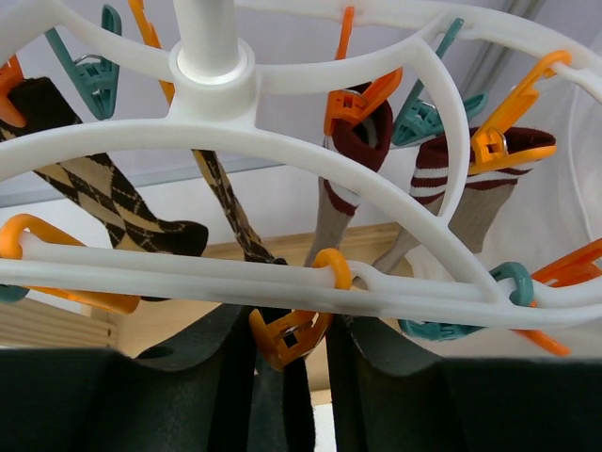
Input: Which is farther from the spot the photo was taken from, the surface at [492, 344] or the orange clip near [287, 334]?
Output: surface at [492, 344]
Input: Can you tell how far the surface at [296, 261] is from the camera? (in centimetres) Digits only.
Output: 58.9
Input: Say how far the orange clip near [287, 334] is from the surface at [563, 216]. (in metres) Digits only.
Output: 0.241
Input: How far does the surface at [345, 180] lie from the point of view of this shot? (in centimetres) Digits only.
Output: 10.4
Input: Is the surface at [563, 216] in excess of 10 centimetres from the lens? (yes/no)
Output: Yes
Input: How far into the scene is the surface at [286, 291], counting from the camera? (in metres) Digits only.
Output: 0.092
